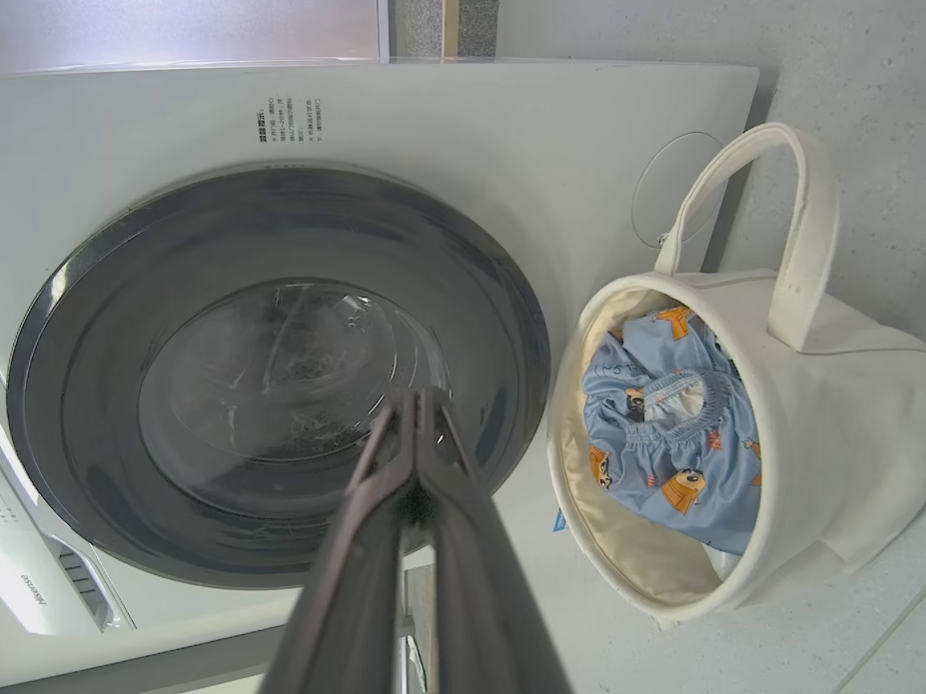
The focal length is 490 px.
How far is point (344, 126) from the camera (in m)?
0.382
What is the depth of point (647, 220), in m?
0.490
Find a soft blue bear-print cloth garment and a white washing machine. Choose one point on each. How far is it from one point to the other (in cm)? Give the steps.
Soft blue bear-print cloth garment: pixel (676, 465), depth ~ 40.4 cm
White washing machine: pixel (130, 266), depth ~ 35.9 cm
Gap in the image plane ~ 45.4 cm
Depth gap = 40.4 - 35.9 = 4.5 cm
Distance = sqrt(gap in the image plane**2 + depth gap**2) = sqrt(45.4**2 + 4.5**2) = 45.6 cm
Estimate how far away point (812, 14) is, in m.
0.422
